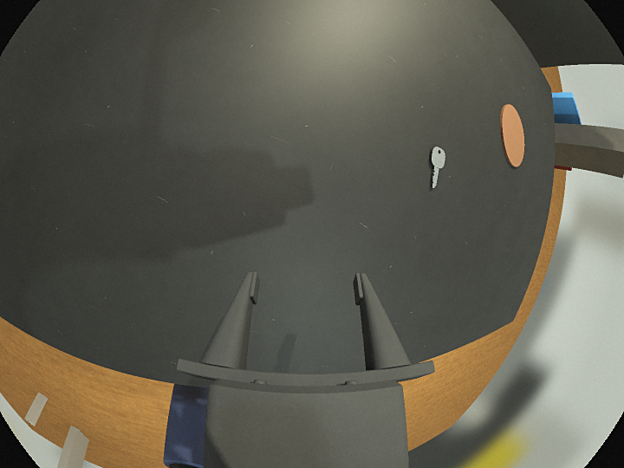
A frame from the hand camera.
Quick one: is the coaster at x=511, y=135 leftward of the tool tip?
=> no
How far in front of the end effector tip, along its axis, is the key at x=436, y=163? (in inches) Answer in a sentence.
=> The gripper's remaining advance to be level with the key at x=436, y=163 is 4.1 inches.
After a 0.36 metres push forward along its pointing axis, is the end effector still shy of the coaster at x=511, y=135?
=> no
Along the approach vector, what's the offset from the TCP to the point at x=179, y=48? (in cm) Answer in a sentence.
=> The approach depth from the fingertips to the point at x=179, y=48 is about 10.2 centimetres.
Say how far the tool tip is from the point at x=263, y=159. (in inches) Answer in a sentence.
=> The point at x=263, y=159 is located 3.2 inches from the end effector's fingertips.
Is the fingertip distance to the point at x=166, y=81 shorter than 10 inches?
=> yes
